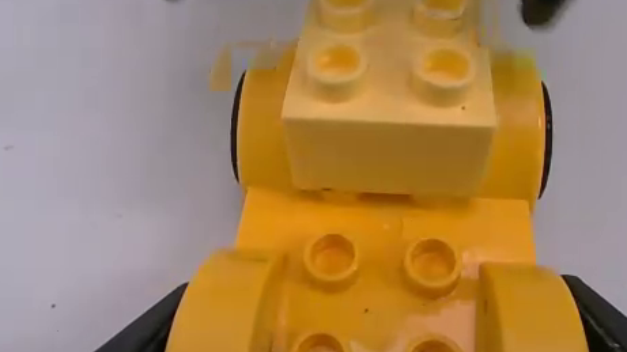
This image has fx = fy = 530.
Could you estimate how far the pale yellow block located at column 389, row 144 is from the fingertips of the gripper? In centimetres, please. Leave out the unit.
Answer:
3.2
